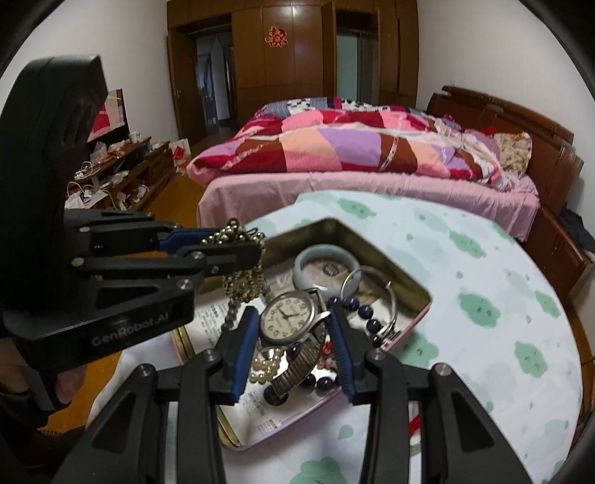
farther of the silver wristwatch at 288,317 and the spot at 373,335: spot at 373,335
depth at the spot at 110,191 (centimetres): 114
viewer distance to the spot at 200,307 (centimetres): 20
point-to-point distance the spot at 373,335–the spot at 225,267 (centimetres): 13
3D dist the silver wristwatch at 288,317 to the spot at 110,191 (centimetres): 165
measured depth of the spot at 242,379 (centimetres): 7
measured depth of the spot at 334,276 (centimetres): 24
the spot at 225,267 depth estimate (centimetres): 12
